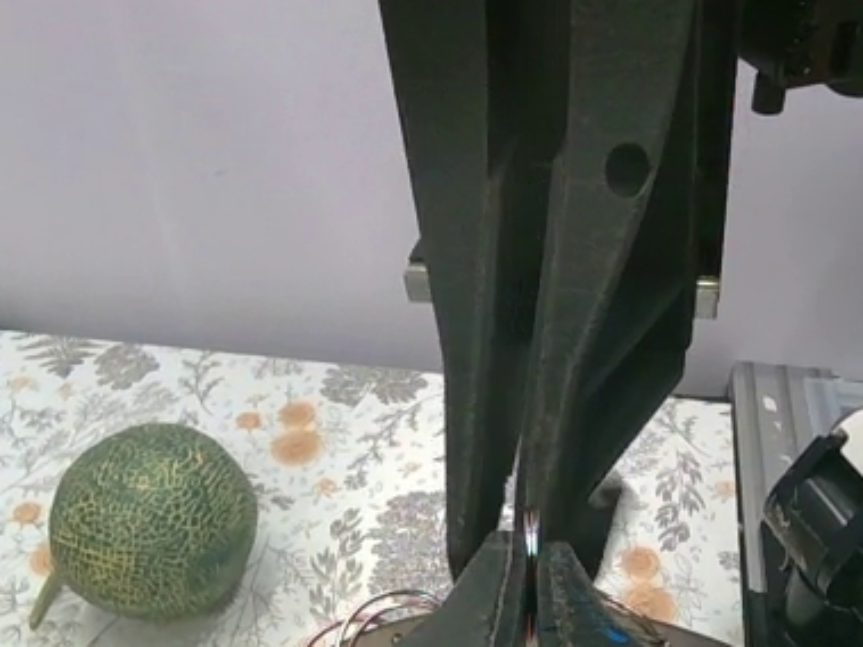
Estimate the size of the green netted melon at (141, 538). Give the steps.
Actual size ~ 11.3 cm
Endpoints: (136, 427), (146, 618)
Size in pixels = sqrt((146 - 136)**2 + (618 - 427)**2) = 191 px
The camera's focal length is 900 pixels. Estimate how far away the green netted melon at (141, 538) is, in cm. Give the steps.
Distance from the camera = focal length * actual size / size in pixels = 900 * 11.3 / 191 = 53.2 cm
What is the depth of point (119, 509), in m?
0.50
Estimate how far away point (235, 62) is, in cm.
66.8
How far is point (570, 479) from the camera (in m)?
0.17
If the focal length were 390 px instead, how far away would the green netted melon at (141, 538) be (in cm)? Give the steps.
Distance from the camera = focal length * actual size / size in pixels = 390 * 11.3 / 191 = 23.1 cm
